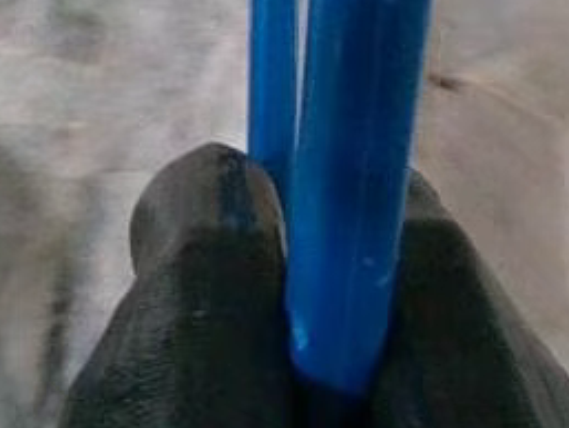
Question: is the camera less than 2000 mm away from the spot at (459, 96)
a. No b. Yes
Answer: b

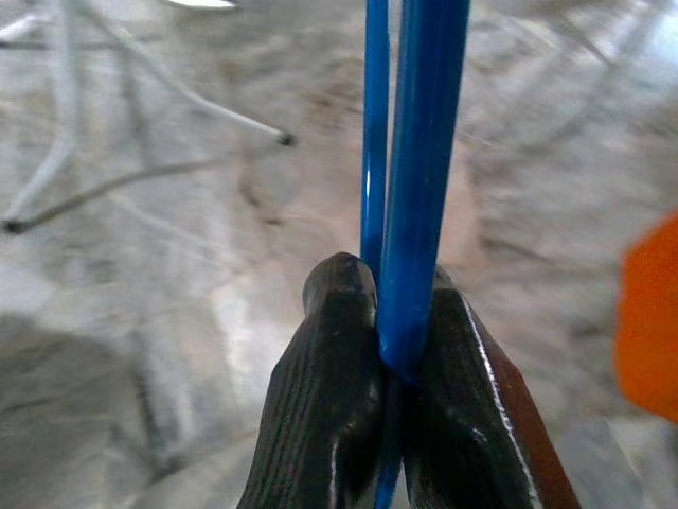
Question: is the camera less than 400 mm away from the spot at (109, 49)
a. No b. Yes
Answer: a

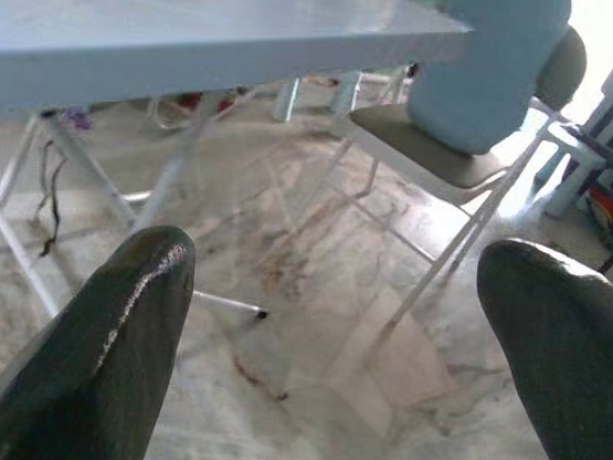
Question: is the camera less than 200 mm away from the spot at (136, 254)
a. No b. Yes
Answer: b

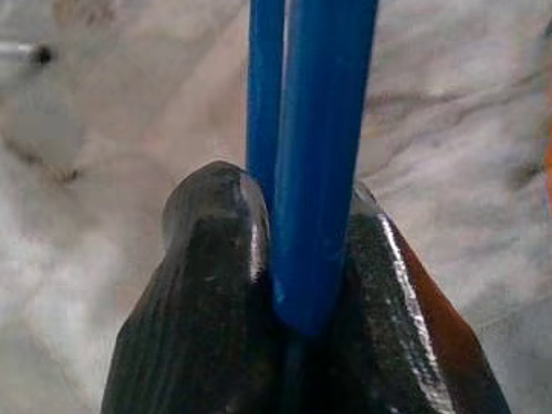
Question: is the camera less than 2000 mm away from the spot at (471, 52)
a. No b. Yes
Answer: b

